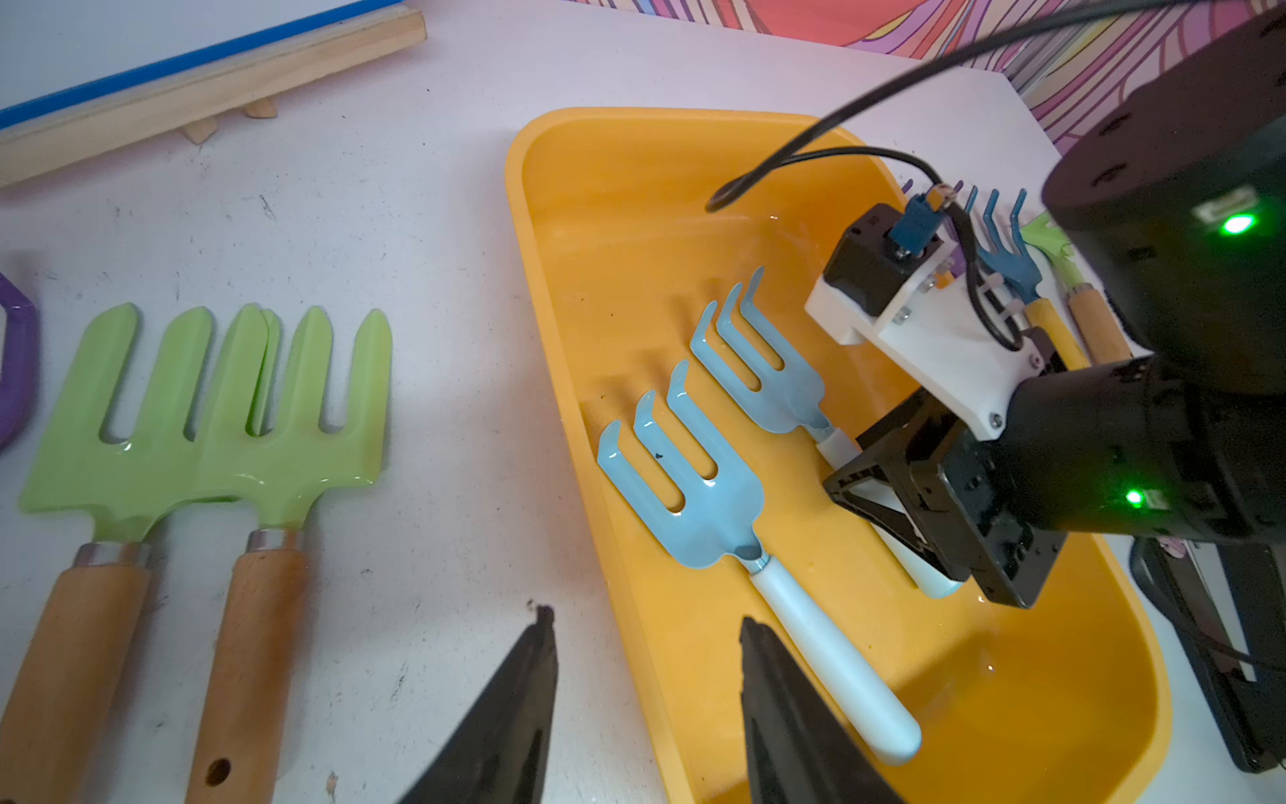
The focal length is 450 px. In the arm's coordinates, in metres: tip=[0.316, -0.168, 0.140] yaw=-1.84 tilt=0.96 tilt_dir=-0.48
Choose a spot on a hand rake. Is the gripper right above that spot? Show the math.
Hand rake: pixel (703, 534)
Spot straight below the gripper: (564, 641)
Offset right in the picture ≈ 0.069 m
Offset up in the picture ≈ 0.047 m
Picture right, in the arm's axes = (cos(yaw), sin(yaw)) = (cos(-1.84), sin(-1.84)) = (-0.266, -0.964)
Picture up, in the arm's axes = (-sin(yaw), cos(yaw)) = (0.964, -0.266)
Move = offset right × picture right + offset up × picture up = 0.069 × (-0.266, -0.964) + 0.047 × (0.964, -0.266) = (0.027, -0.079) m
New position = tip + move = (0.316, -0.168) + (0.027, -0.079) = (0.343, -0.247) m
Length of the move = √(0.027² + (-0.079)²) = 0.083 m
Lined up (within 0.02 m)? 0.083 ≥ 0.02, so no
